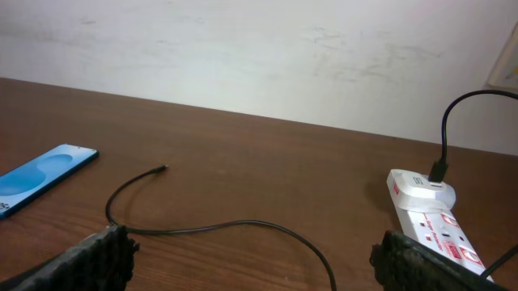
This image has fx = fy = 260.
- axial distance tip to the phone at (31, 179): 0.234 metres
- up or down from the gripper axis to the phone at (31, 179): Down
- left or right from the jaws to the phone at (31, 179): Left
